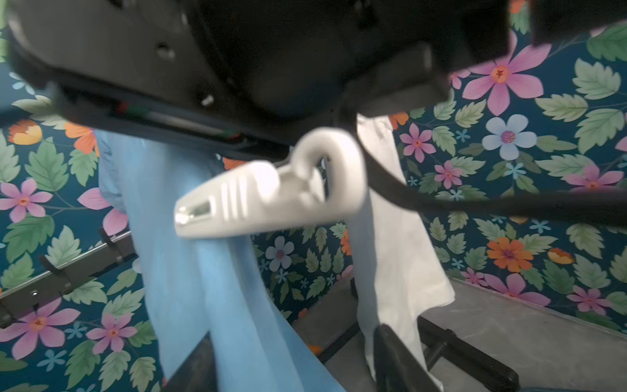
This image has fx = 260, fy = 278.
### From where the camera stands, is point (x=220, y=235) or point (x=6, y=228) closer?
point (x=220, y=235)

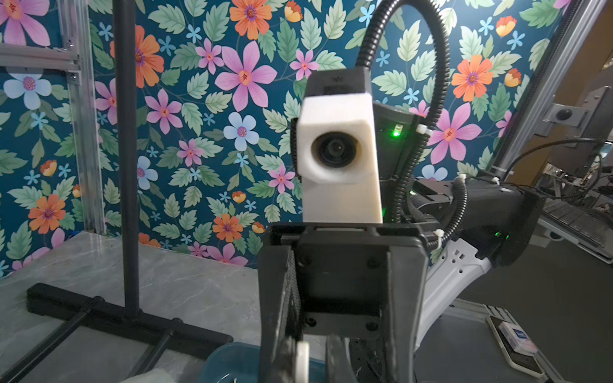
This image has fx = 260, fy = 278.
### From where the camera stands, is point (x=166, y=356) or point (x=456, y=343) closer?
point (x=166, y=356)

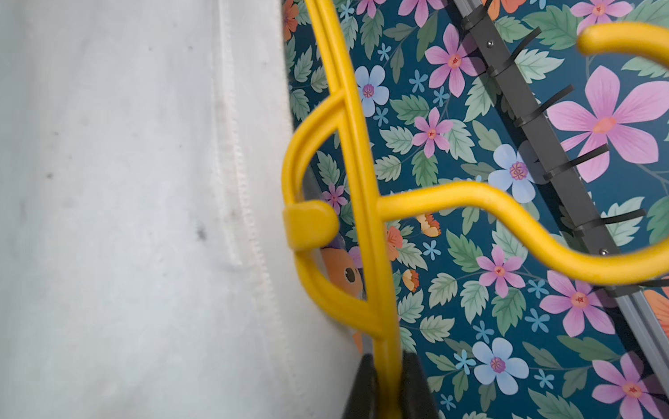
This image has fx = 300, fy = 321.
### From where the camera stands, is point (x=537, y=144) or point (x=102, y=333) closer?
point (x=102, y=333)

